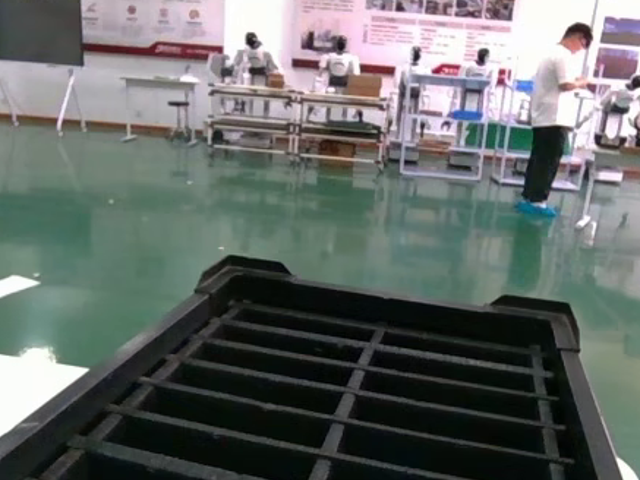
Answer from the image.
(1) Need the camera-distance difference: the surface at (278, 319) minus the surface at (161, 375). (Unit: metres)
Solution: 0.12
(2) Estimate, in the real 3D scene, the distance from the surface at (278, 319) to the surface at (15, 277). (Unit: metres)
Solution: 2.69
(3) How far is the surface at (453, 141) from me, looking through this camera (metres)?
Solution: 6.26
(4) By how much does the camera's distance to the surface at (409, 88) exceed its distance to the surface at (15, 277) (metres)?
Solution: 3.39
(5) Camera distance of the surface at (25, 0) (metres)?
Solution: 6.41
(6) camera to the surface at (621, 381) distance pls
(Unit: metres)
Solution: 2.27
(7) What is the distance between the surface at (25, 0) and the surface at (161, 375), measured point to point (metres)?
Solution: 7.24
